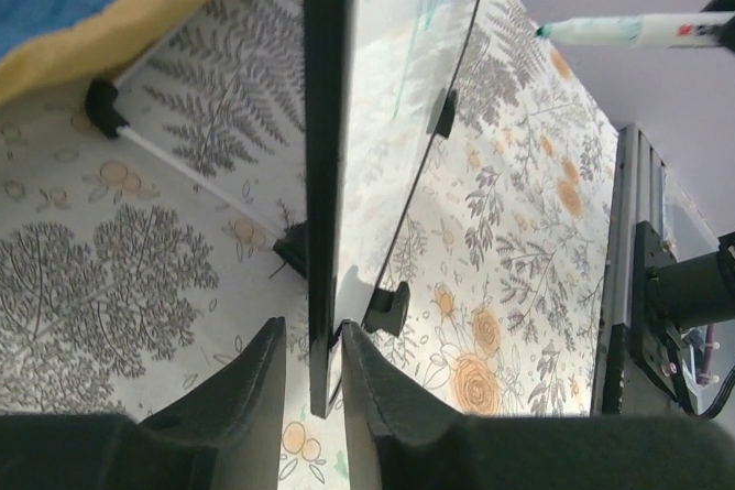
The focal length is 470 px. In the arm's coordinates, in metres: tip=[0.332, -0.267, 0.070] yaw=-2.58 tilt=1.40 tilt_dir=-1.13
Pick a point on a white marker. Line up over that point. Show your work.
White marker: at (678, 30)
Spot straight below the gripper: (315, 329)
Offset right in the picture ≈ 0.071 m
Offset up in the picture ≈ 0.083 m
Picture right, in the arm's axes = (cos(yaw), sin(yaw)) = (cos(-2.58), sin(-2.58)) = (-0.846, -0.533)
Picture up, in the arm's axes = (-sin(yaw), cos(yaw)) = (0.533, -0.846)
Move = offset right × picture right + offset up × picture up = 0.071 × (-0.846, -0.533) + 0.083 × (0.533, -0.846) = (-0.016, -0.108) m
New position = tip + move = (0.332, -0.267) + (-0.016, -0.108) = (0.316, -0.375) m
Length of the move = √((-0.016)² + (-0.108)²) = 0.109 m
Lined up before moving (within 0.02 m)? 0.109 ≥ 0.02, so no
